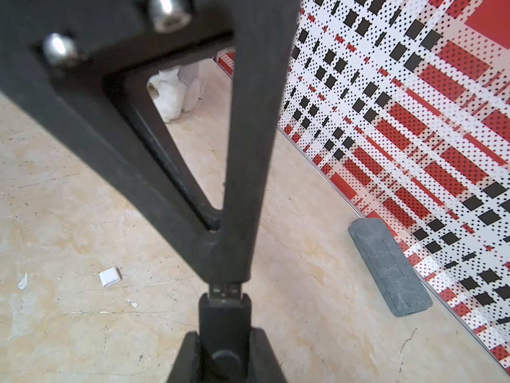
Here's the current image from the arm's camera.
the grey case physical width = 0.069m
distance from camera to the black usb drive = 0.090m
